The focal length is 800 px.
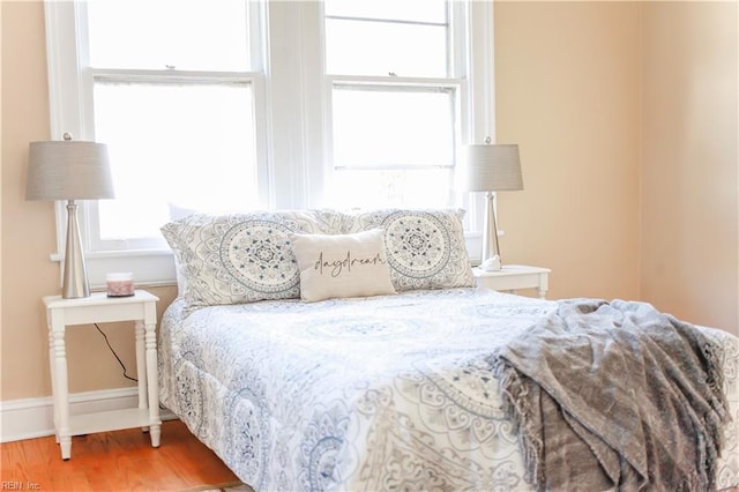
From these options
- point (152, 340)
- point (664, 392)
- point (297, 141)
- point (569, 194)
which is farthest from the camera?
point (569, 194)

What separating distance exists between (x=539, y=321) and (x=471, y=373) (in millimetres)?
480

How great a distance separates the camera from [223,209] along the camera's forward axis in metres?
3.91

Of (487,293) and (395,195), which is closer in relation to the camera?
(487,293)

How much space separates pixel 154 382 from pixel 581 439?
1979mm

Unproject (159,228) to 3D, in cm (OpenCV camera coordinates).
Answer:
(-94, -8, 357)

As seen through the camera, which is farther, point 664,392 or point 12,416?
point 12,416

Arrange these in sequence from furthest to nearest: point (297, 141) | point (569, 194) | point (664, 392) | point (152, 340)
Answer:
1. point (569, 194)
2. point (297, 141)
3. point (152, 340)
4. point (664, 392)

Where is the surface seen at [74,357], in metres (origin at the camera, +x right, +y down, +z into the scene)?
(-1.36, 0.51, 3.69)

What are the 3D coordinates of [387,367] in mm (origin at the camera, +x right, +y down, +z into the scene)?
(45, 309, 2029)

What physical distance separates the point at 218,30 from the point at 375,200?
1.18 meters

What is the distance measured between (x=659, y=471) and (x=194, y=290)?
6.51 feet

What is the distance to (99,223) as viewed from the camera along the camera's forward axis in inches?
146

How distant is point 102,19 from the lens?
12.2 feet

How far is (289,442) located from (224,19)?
251 cm

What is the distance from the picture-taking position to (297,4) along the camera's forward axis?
399 cm

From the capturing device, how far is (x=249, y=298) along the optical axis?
132 inches

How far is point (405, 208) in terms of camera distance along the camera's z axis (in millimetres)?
3881

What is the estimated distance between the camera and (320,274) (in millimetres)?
3352

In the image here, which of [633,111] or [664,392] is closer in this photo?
[664,392]

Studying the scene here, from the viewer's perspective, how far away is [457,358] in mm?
2115

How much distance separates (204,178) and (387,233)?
95cm

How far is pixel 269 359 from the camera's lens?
7.97 ft
